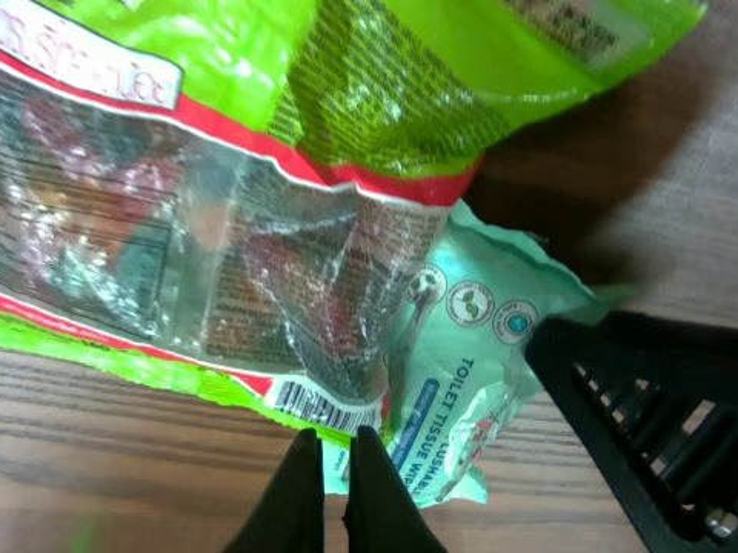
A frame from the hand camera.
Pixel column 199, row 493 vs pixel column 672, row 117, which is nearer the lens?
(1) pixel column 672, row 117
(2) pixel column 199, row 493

1

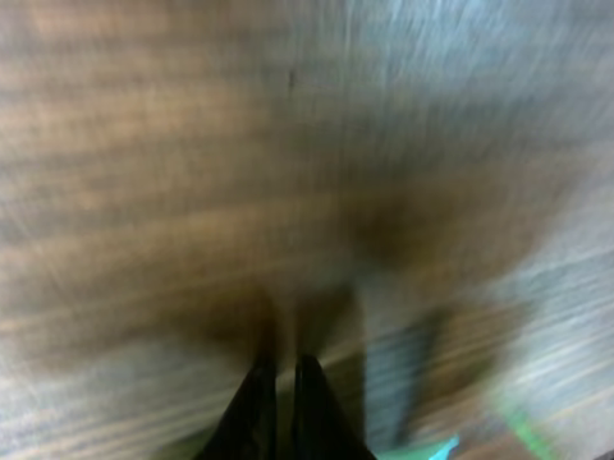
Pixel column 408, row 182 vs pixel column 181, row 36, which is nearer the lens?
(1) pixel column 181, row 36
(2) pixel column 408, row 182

1

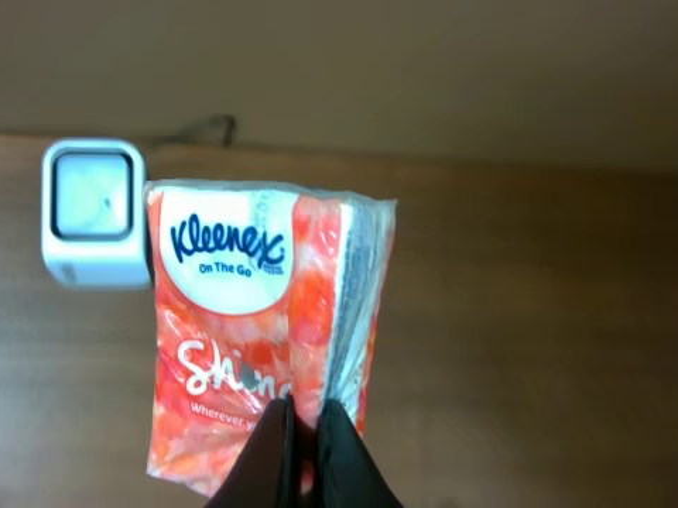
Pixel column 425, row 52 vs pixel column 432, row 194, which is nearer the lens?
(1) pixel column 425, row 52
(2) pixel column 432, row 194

1

